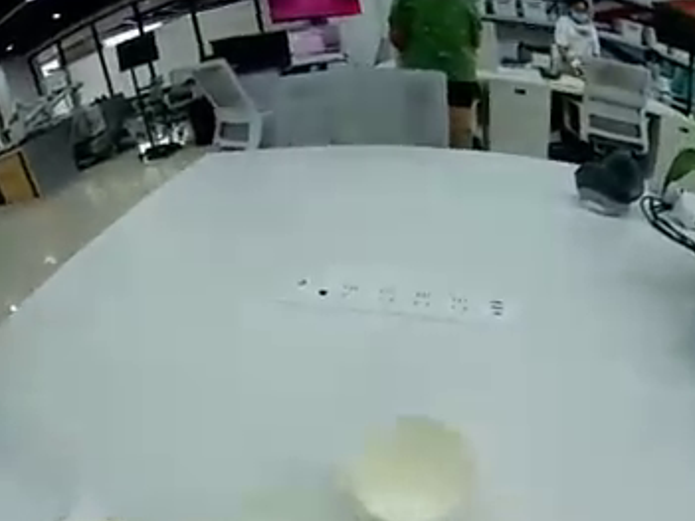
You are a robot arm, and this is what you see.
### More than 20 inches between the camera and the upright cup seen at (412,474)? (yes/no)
no

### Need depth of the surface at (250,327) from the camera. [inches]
17.6 inches

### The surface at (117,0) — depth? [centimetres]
423.8 centimetres

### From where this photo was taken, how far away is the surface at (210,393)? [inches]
14.4 inches

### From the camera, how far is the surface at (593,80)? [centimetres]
215.2 centimetres

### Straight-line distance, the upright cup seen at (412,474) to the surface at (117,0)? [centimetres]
626.3 centimetres

